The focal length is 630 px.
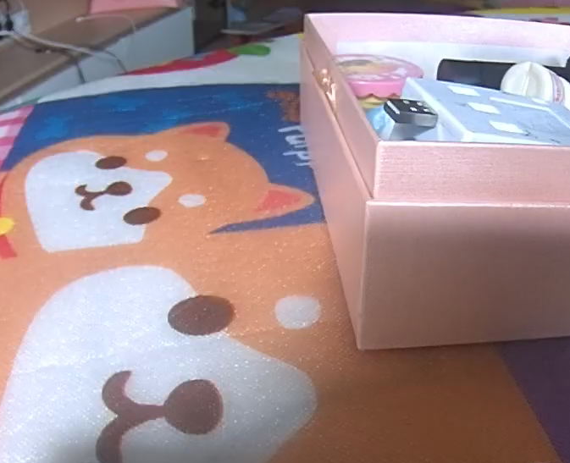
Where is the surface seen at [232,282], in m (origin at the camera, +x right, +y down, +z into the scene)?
(-0.019, 0.018, 0.226)

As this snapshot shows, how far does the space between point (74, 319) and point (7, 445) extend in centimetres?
5.8

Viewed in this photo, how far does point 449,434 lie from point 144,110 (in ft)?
0.934

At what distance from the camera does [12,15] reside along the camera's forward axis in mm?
1763

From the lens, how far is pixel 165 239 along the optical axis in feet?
0.835

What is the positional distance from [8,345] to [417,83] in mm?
165

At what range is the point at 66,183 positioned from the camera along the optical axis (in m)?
0.304

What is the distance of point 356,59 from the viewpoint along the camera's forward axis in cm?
31.9

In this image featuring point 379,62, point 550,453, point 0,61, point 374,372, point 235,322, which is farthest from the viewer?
point 0,61

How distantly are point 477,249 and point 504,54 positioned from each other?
0.624ft

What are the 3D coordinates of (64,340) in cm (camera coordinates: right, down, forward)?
(-7.4, 3.5, 20.0)

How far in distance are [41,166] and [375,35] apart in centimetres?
18.9

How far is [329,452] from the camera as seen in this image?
0.158m

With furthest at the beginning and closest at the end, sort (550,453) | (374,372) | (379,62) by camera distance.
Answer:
(379,62), (374,372), (550,453)

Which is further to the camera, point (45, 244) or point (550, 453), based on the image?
point (45, 244)

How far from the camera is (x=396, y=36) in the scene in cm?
32.6

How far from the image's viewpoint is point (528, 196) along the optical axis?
0.169 meters

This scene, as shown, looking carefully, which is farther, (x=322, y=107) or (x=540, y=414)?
(x=322, y=107)

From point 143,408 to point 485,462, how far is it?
96 millimetres

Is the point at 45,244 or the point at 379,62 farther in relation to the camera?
the point at 379,62

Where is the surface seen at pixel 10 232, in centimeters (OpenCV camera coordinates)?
(-12.2, -0.3, 26.5)

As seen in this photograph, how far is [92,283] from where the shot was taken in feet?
0.748

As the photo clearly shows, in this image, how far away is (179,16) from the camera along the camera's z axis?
222.9 cm
